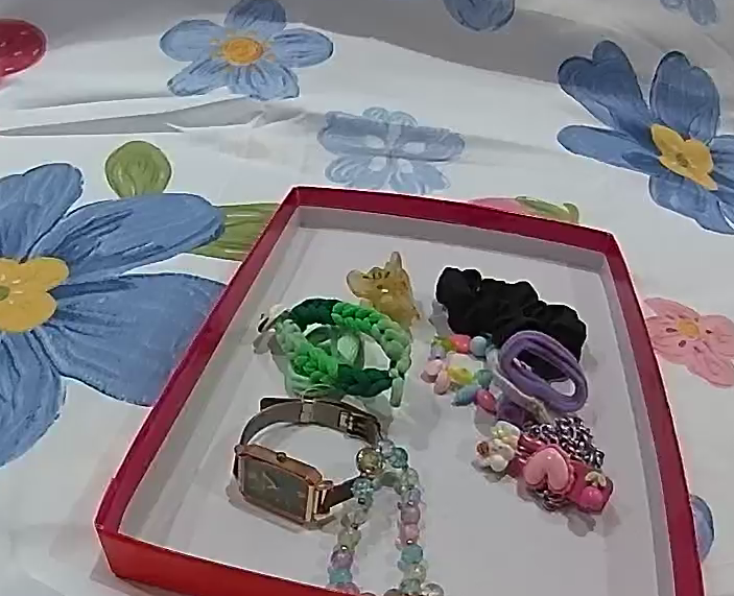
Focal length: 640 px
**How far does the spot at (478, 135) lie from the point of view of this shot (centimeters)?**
52.7 cm

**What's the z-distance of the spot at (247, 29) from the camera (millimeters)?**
548 mm

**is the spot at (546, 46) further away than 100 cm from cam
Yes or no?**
No

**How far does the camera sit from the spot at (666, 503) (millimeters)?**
236 mm

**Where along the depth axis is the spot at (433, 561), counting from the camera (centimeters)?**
21.9 cm

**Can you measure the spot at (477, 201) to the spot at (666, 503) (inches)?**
10.9 in

